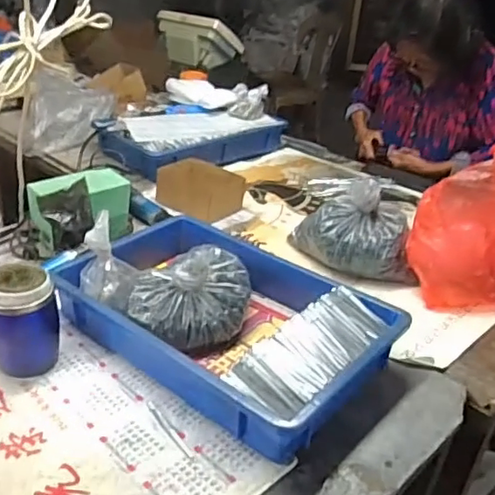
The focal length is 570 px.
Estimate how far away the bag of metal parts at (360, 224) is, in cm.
96.6
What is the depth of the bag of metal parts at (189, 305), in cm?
79.9
